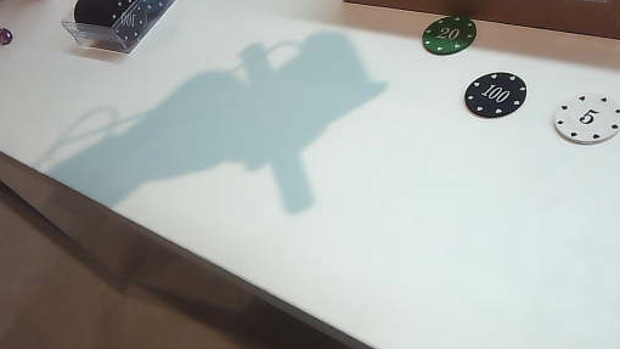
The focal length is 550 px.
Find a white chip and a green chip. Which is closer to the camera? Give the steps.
White chip: at (587, 118), depth ≈ 33.2 cm
Green chip: at (450, 33), depth ≈ 40.4 cm
Compare the depths: 33.2 < 40.4
Closer: white chip
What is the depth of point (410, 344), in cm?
29.1
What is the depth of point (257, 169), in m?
0.389
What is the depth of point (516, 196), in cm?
32.0
